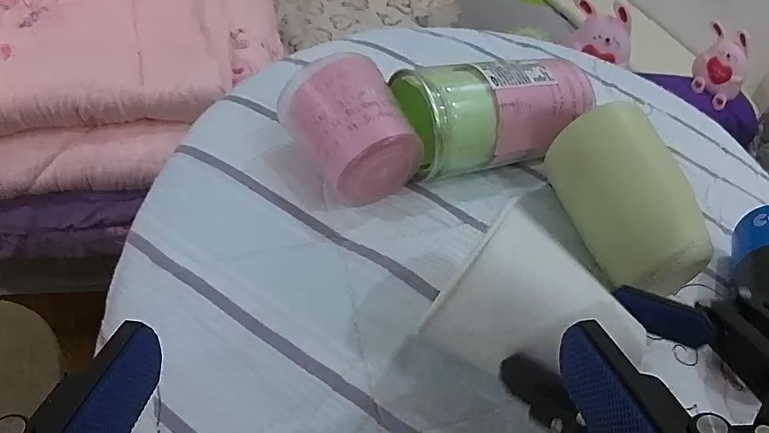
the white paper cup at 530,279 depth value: 16.0 centimeters
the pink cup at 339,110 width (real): 5.2 centimeters
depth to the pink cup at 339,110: 25.3 centimeters
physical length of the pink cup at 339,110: 8.5 centimeters
